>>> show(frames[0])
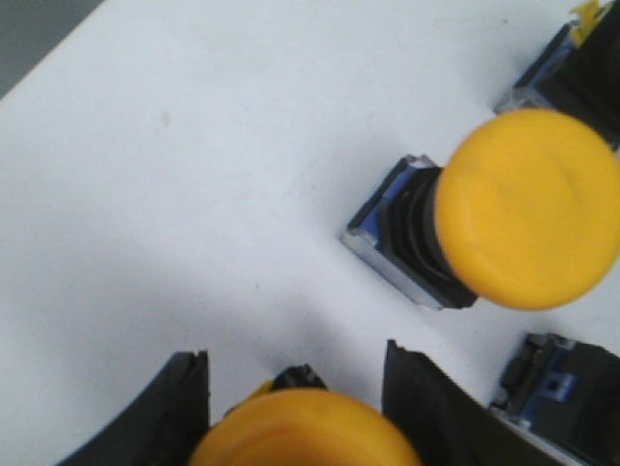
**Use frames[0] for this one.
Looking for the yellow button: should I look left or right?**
right

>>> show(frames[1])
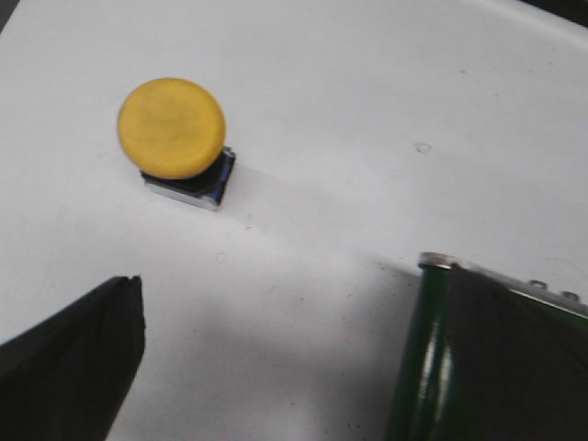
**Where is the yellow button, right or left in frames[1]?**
left

